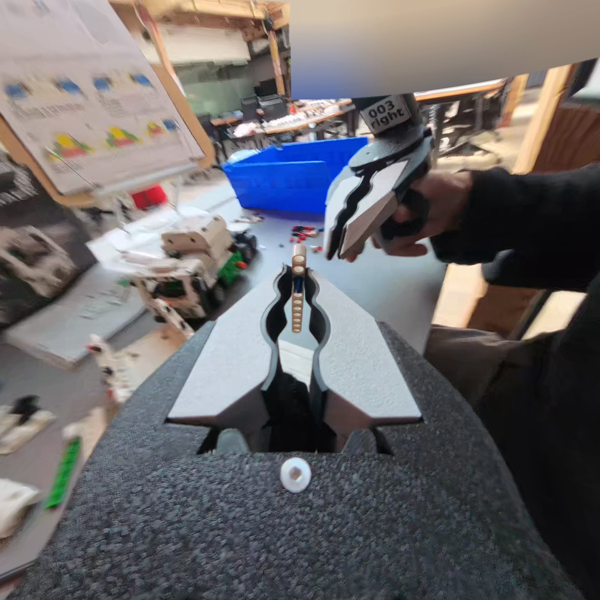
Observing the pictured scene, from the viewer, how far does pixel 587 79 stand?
428 mm

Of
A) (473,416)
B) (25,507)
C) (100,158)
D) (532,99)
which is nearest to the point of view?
(473,416)

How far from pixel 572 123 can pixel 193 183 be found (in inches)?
197.46

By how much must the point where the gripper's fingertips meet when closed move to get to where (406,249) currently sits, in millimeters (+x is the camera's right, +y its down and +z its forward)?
(118, -42, 128)

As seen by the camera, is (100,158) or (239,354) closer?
(239,354)

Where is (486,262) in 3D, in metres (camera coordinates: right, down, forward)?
(0.242, -0.049, 0.326)

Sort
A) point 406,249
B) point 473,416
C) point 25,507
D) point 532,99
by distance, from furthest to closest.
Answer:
point 532,99 → point 406,249 → point 25,507 → point 473,416

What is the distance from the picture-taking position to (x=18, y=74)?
423 mm

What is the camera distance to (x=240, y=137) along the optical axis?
115.32 inches

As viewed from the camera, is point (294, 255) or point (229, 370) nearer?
point (229, 370)

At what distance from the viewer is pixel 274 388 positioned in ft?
0.23

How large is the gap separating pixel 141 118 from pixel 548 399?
0.77 meters

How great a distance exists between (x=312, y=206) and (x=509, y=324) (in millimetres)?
803

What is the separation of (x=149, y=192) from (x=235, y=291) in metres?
4.19

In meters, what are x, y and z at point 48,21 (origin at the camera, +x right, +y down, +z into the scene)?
(-0.456, -0.506, 0.458)

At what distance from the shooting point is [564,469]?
0.18 m

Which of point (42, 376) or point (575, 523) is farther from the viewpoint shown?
point (42, 376)

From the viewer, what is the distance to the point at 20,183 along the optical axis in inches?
13.94

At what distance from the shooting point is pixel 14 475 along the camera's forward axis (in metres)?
0.20

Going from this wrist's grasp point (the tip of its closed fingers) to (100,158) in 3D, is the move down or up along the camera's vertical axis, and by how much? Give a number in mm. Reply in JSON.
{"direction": "up", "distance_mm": 250}

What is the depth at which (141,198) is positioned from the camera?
140.95 inches

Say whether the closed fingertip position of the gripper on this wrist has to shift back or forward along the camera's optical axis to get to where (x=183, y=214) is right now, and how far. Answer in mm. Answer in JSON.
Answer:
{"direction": "forward", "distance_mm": 517}

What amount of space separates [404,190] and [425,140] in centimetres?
5.7

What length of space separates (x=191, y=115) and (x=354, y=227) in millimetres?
599

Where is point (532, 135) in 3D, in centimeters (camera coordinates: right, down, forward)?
(57.0, -40.4, 61.6)

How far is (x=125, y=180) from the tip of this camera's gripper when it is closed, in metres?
0.52

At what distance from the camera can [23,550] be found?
163mm
